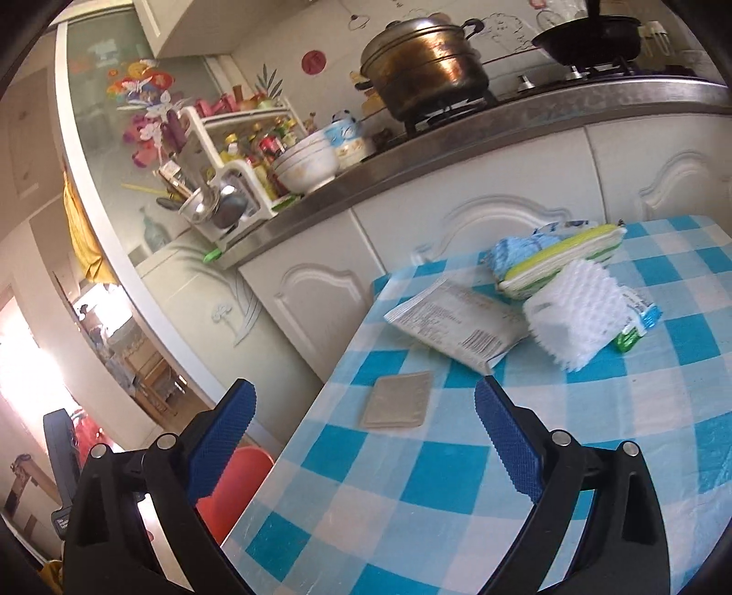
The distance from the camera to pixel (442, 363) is 274 mm.
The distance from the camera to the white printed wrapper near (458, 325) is 263 mm.
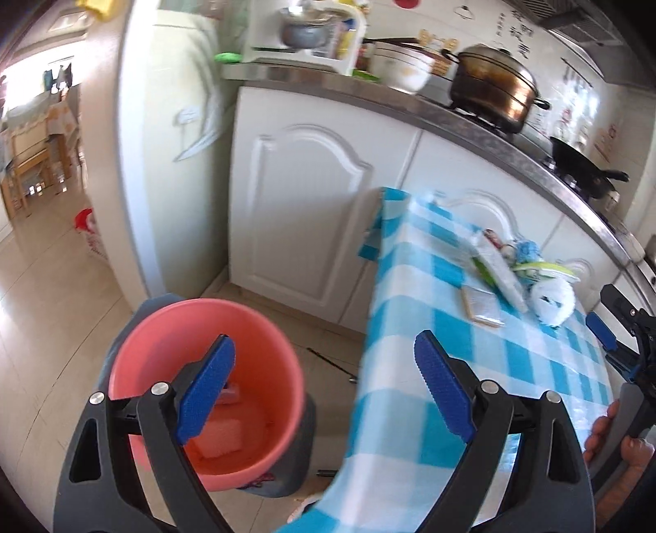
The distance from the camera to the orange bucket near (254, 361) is 337 mm.
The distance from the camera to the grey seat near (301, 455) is 359 mm.
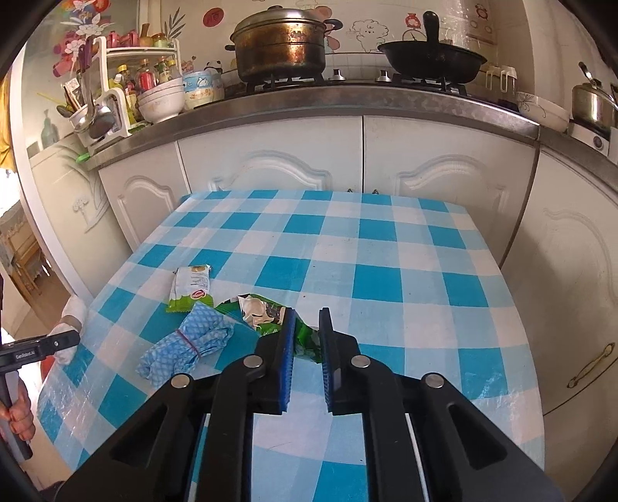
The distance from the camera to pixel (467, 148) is 358 mm.
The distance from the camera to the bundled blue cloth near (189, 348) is 176 mm.
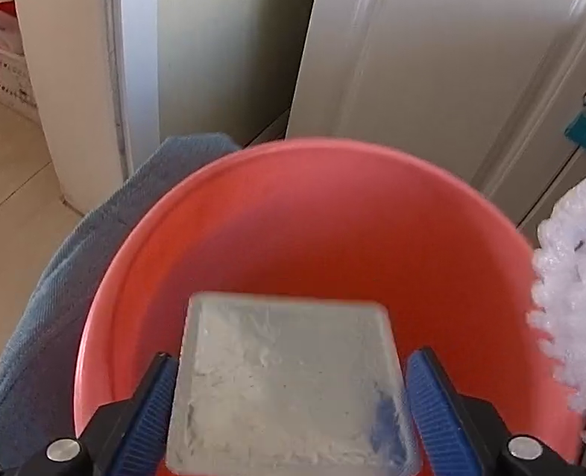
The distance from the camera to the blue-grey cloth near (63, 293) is 191 mm.
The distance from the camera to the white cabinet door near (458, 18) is 476 mm.
